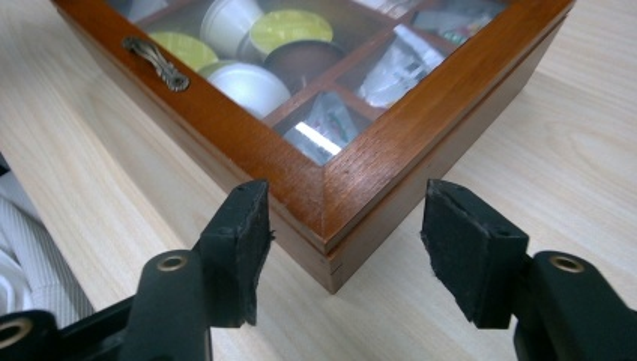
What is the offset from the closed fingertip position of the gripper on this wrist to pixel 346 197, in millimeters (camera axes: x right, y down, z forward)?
(1, 0, 3)

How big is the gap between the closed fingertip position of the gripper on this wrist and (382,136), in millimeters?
33

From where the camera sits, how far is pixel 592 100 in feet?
0.705

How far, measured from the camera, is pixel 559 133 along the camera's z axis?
20.2 cm

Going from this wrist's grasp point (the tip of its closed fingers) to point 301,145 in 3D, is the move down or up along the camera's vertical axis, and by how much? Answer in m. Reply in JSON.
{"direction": "up", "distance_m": 0.022}

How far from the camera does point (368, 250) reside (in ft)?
0.507

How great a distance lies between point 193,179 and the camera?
0.654ft

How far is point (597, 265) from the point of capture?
6.18 inches

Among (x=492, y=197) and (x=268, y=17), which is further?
(x=268, y=17)

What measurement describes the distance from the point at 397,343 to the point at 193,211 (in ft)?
0.418

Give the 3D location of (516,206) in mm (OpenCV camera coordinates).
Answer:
(108, 15, 177)

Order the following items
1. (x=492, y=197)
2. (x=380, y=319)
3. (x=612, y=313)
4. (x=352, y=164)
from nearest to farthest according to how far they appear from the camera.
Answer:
(x=612, y=313) → (x=352, y=164) → (x=380, y=319) → (x=492, y=197)

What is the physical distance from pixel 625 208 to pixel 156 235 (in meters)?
0.253

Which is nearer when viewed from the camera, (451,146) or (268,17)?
(451,146)

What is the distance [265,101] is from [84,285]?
133mm

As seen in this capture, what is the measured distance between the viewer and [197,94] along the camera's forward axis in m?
0.148

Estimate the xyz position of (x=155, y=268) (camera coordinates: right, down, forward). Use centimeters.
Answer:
(-3.2, 1.7, 6.4)

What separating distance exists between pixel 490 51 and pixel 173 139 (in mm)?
184

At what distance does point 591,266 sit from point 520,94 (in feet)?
0.641

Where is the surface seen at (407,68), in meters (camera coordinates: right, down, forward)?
(0.049, -0.060, 0.176)

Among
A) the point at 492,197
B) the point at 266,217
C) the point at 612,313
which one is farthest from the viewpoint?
the point at 492,197

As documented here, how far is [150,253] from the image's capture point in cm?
17.5

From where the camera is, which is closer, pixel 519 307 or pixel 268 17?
pixel 519 307

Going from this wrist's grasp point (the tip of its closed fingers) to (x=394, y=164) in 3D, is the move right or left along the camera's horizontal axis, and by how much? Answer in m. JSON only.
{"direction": "right", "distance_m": 0.020}

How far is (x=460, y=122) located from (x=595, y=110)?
0.137 meters

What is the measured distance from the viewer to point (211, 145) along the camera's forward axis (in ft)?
0.440

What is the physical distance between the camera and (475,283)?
72 mm
